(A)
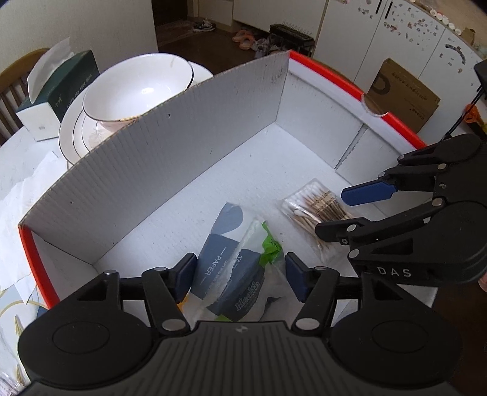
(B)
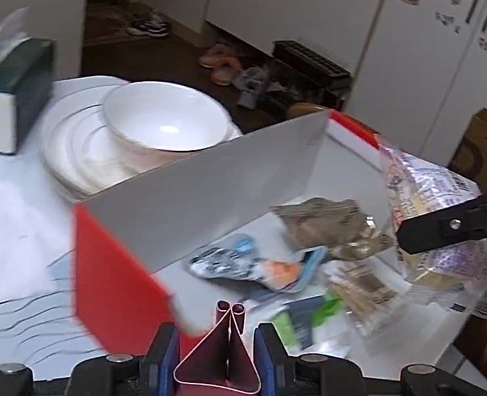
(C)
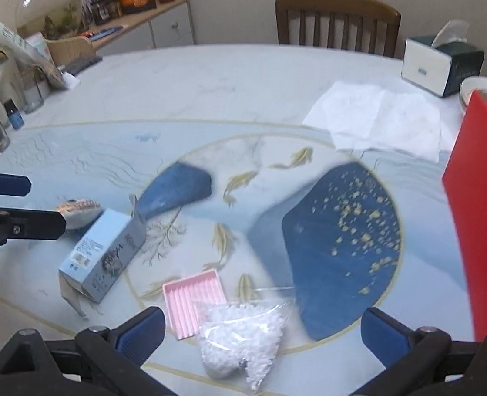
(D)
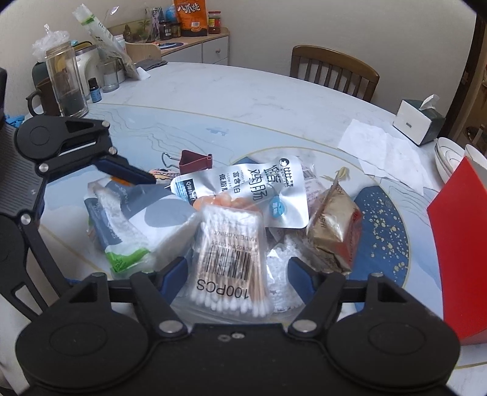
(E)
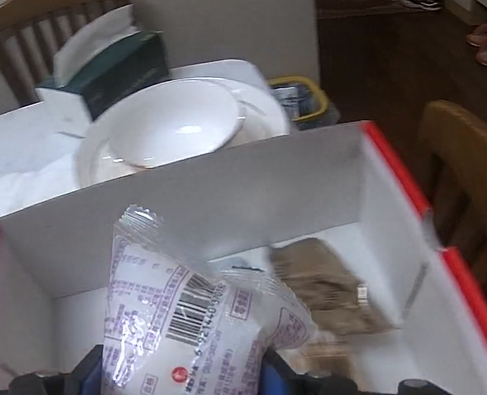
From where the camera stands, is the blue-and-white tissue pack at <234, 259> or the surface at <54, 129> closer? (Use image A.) the blue-and-white tissue pack at <234, 259>
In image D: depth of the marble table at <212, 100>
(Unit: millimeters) 404 millimetres
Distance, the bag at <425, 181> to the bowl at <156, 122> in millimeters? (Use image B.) 270 millimetres
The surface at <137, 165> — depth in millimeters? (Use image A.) 160 millimetres
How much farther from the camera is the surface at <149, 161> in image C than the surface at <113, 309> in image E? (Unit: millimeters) 239 millimetres
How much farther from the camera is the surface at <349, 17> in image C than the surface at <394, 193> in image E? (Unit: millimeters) 731 millimetres
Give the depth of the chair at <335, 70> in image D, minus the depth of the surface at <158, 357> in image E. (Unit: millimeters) 818 millimetres
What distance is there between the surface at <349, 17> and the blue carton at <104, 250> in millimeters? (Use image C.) 1150 millimetres
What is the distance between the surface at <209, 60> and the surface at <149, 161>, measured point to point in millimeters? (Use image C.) 304 millimetres
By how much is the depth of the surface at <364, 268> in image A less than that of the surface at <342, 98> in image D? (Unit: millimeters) 356 millimetres
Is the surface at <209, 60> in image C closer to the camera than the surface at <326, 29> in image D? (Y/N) Y
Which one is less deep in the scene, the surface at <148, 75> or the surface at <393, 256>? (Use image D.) the surface at <393, 256>
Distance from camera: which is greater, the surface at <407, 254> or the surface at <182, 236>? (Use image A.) the surface at <182, 236>
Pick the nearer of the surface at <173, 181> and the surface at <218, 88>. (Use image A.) the surface at <218, 88>
